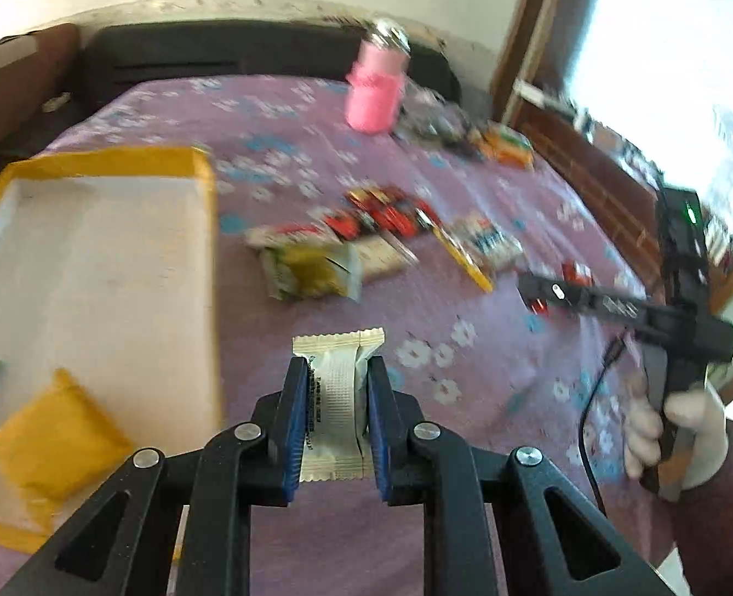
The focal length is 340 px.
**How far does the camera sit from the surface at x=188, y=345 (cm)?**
18cm

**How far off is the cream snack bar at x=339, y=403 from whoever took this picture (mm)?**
110mm

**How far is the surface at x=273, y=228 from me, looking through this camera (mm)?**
276mm

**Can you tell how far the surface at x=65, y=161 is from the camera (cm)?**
21cm

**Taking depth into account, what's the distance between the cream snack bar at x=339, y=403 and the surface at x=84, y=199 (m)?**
0.31m

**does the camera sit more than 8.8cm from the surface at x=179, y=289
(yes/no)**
yes

